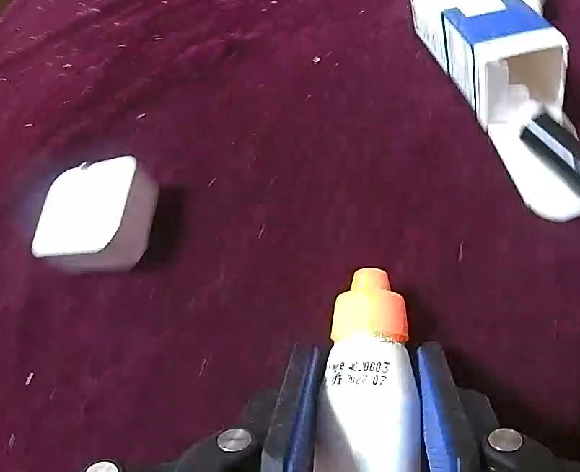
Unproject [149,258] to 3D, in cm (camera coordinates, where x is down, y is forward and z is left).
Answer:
(0.9, 17.9, 5.9)

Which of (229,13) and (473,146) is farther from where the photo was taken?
(229,13)

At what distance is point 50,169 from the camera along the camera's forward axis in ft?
0.788

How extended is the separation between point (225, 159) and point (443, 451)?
0.149 m

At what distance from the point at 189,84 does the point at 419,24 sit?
12.4 centimetres

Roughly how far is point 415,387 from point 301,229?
0.073 metres

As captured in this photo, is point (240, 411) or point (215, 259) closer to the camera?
point (240, 411)

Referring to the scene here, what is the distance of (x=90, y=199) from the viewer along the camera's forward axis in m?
0.172

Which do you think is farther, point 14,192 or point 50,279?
point 14,192

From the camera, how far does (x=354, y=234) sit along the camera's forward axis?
152 millimetres

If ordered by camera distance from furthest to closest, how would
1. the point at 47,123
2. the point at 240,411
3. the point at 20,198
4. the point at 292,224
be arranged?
the point at 47,123 > the point at 20,198 > the point at 292,224 > the point at 240,411

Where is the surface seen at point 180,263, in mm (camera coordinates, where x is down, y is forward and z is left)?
(10, 172, 43)

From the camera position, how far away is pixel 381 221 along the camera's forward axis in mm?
151

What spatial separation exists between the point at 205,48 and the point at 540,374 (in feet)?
0.776

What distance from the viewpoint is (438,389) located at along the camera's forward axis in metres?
0.093

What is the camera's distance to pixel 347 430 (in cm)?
9.7

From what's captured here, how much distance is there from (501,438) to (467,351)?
5.0 cm

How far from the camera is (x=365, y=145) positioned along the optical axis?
170mm

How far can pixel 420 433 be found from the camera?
9.9 centimetres

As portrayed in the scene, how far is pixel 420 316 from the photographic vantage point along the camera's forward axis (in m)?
0.131

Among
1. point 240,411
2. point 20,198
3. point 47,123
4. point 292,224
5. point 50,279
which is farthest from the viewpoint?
point 47,123

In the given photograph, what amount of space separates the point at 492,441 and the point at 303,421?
40mm

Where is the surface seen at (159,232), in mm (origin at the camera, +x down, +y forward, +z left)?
(-1, 183, 55)
